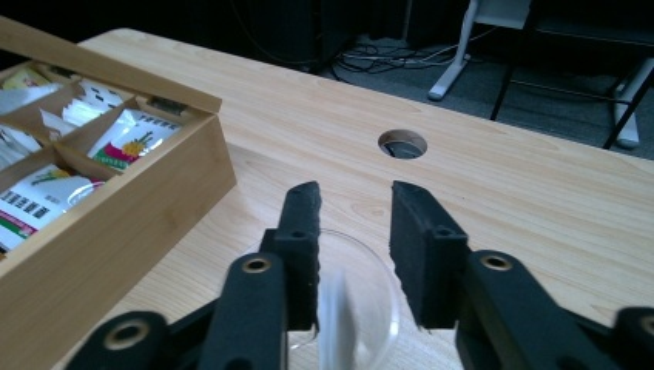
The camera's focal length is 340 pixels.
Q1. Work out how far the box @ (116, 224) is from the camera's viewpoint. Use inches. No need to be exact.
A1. 8 inches.

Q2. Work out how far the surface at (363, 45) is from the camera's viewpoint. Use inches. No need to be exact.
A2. 82 inches.

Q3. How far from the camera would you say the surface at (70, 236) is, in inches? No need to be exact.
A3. 7 inches.

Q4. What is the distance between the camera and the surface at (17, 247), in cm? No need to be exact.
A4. 17 centimeters.

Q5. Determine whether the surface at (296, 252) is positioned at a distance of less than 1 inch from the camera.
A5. No.

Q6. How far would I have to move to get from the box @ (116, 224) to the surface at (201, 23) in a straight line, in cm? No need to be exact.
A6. 144 centimeters.

